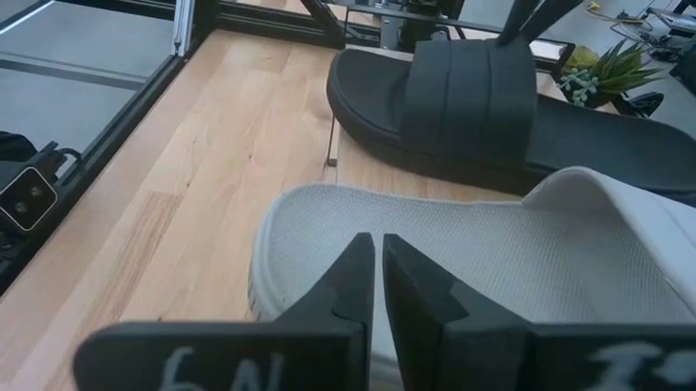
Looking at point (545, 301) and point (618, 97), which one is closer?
point (545, 301)

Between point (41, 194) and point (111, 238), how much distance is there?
0.07 m

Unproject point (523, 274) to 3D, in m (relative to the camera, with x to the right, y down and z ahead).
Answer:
(0.072, 0.033, 0.143)

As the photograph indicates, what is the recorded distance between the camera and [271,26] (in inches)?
24.03

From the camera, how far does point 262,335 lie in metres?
0.03

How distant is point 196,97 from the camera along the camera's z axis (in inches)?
18.70

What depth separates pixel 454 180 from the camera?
213 mm

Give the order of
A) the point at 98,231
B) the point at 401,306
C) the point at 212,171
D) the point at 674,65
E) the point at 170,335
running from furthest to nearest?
the point at 674,65 > the point at 212,171 > the point at 98,231 > the point at 401,306 > the point at 170,335

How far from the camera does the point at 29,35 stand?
72.61 inches

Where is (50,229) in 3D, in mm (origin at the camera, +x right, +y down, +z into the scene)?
(-265, 33, 312)

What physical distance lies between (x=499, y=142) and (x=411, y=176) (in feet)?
0.18

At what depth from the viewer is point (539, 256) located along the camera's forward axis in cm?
14.8

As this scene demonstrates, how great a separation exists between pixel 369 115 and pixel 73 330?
27.1cm

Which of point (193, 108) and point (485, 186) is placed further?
point (193, 108)

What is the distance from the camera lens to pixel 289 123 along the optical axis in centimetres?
46.5

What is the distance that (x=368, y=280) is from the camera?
0.243ft

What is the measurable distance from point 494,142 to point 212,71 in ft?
1.49
